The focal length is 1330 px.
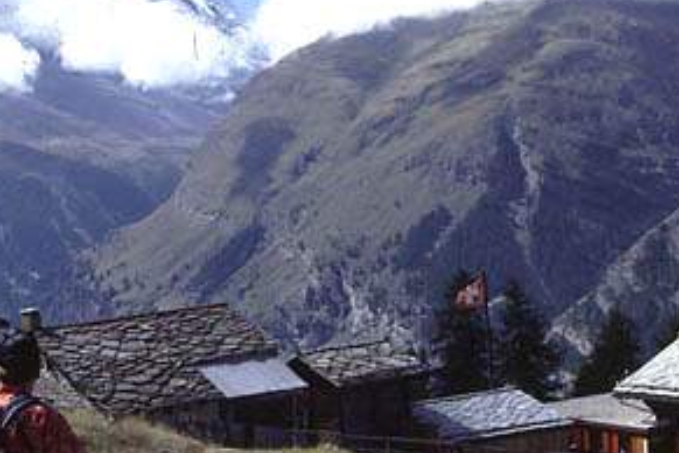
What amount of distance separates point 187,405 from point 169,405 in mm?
817

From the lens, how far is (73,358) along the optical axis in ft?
169

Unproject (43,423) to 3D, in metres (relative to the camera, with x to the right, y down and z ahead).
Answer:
(-2.00, 1.33, 8.84)

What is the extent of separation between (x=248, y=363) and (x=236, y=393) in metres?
2.98

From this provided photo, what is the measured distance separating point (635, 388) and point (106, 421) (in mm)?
35773

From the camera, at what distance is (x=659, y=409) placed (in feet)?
224

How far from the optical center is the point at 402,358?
64.7m

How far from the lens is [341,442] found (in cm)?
5900

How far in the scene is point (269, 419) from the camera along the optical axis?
55.6 meters

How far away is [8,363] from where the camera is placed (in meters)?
9.19

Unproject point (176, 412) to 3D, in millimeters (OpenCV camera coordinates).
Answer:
(-6382, 7263, 51374)

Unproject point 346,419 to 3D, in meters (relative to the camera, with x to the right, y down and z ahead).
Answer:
(0.32, 8.99, 61.46)

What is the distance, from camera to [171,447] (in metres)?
36.8

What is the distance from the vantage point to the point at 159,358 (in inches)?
2123

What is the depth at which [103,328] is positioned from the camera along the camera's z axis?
54.8 meters

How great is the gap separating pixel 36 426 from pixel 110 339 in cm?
4581
